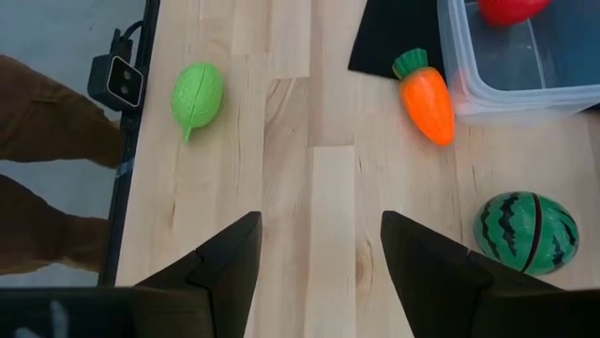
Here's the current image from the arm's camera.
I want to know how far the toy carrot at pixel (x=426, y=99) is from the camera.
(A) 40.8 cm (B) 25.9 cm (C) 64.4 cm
B
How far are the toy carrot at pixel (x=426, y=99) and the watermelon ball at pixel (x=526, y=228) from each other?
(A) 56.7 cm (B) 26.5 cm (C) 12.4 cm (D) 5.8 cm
C
